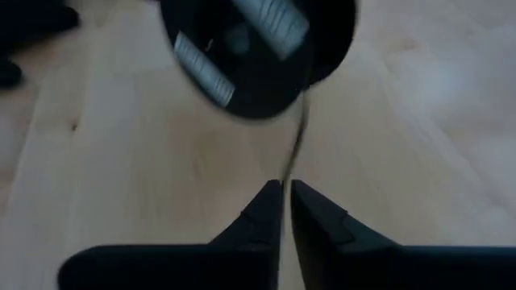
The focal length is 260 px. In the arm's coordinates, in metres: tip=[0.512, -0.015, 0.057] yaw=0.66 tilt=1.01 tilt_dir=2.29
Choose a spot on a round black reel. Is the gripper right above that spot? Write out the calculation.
Round black reel: at (259, 47)
Where the gripper would land: (287, 233)
Offset right in the image ≈ -0.007 m
Offset up in the image ≈ 0.026 m
Image right, in the arm's axes = (cos(yaw), sin(yaw)) = (cos(0.66), sin(0.66)) = (0.790, 0.613)
Image up, in the arm's axes = (-sin(yaw), cos(yaw)) = (-0.613, 0.790)
Move = offset right × image right + offset up × image up = -0.007 × (0.790, 0.613) + 0.026 × (-0.613, 0.790) = (-0.021, 0.016) m
Target = tip + move = (0.512, -0.015) + (-0.021, 0.016) = (0.491, 0.001) m
Length of the move = √((-0.021)² + 0.016²) = 0.026 m
Lined up (within 0.02 m)? 0.026 ≥ 0.02, so no
